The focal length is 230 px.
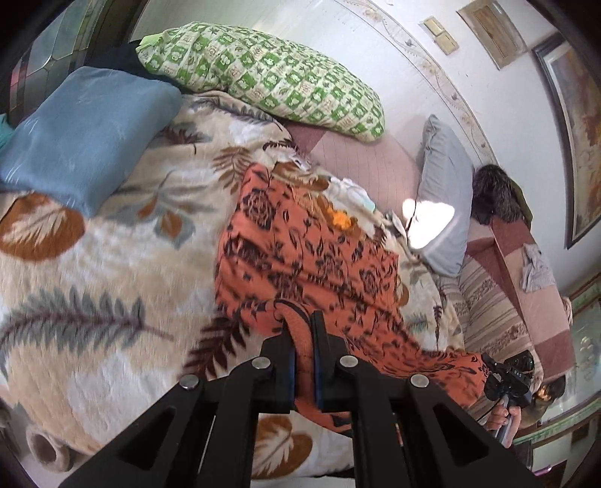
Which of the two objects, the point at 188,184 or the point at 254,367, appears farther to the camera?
the point at 188,184

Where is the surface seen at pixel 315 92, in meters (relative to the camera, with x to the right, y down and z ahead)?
(0.038, -0.393, 0.444)

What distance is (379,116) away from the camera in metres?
0.52

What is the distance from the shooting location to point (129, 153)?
228 mm

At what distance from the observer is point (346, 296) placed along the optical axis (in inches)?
16.51

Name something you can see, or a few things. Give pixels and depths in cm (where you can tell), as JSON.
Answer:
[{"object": "grey pillow", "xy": [447, 180], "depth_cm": 66.1}, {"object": "blue pillow", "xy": [83, 131]}, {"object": "green checked pillow", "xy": [271, 79], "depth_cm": 39.7}, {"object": "cream leaf-patterned blanket", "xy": [113, 263], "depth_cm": 19.7}]

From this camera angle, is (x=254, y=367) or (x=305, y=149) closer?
(x=254, y=367)

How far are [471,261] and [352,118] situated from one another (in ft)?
2.80

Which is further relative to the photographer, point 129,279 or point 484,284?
point 484,284

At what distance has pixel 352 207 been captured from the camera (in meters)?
0.63

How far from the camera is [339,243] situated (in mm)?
476

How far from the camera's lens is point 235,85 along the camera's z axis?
0.39 m

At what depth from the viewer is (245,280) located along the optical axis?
0.985ft

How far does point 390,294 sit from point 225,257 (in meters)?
0.40

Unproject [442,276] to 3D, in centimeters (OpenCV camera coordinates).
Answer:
(58.9, 7.6, 82.0)

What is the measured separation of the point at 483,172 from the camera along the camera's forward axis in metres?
0.76

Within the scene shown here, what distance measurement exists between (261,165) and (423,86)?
0.79 m

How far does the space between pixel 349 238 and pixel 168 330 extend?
1.360 feet
